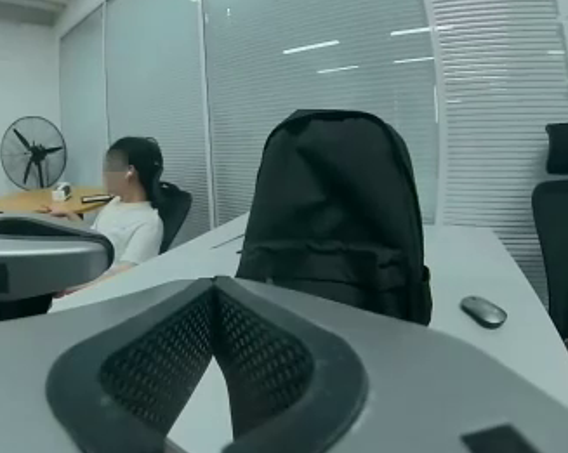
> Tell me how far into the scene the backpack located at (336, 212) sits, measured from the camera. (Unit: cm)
about 40.2 cm
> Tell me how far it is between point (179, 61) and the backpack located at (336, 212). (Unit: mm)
about 1350 mm
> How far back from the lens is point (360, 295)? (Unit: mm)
about 377 mm
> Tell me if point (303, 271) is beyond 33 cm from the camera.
yes
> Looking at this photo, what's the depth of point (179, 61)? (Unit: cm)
about 118.7 cm
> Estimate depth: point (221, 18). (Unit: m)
about 1.024 m
